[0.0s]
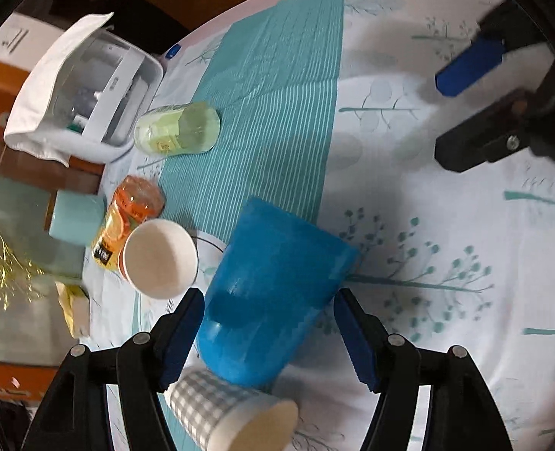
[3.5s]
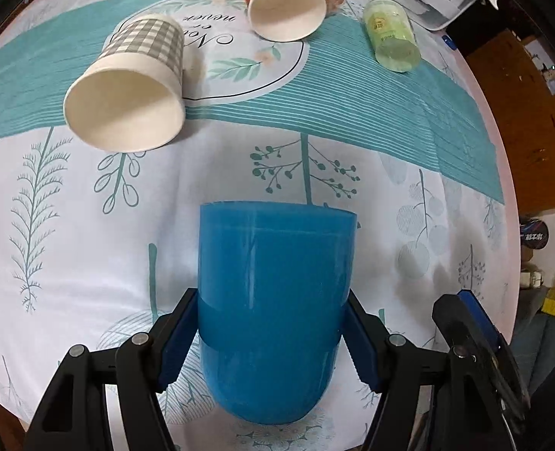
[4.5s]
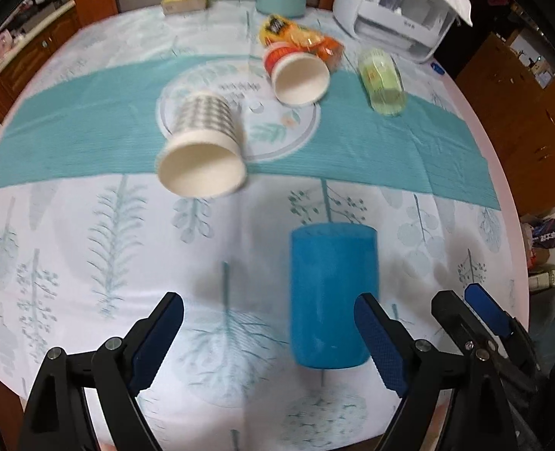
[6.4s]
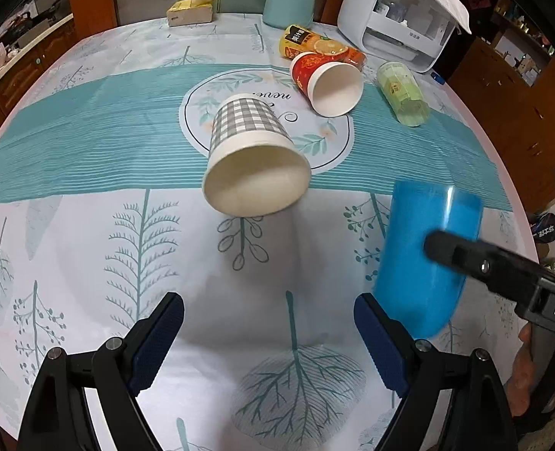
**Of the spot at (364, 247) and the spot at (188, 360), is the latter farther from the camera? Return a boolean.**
False

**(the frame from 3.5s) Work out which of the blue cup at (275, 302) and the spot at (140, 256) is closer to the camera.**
The blue cup at (275, 302).

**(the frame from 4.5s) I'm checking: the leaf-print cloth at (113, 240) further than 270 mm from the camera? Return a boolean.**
False

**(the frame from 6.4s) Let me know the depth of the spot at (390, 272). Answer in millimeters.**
134 mm.

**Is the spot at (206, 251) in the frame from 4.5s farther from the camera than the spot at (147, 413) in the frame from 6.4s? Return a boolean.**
True

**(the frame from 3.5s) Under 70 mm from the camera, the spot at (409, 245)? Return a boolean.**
False

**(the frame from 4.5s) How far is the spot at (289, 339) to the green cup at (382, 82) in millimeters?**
330 mm.

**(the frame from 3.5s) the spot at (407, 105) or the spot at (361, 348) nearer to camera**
The spot at (361, 348).

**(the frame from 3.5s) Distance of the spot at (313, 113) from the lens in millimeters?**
170 mm.

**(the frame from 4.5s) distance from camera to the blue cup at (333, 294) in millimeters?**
146 mm.

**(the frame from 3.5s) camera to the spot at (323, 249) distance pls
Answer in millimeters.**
85 mm.

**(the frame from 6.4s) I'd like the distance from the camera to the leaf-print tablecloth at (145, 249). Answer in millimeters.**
156 mm.

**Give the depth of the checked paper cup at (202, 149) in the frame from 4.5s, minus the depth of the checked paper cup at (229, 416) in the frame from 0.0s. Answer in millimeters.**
65 mm.

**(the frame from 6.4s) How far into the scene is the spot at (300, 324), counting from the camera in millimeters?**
156 mm.

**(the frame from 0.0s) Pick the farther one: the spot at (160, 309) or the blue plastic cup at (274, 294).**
The spot at (160, 309).

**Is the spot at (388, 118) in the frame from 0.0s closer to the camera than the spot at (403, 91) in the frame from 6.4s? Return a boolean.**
True

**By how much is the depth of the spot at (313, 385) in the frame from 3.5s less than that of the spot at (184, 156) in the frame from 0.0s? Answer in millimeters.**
178 mm.

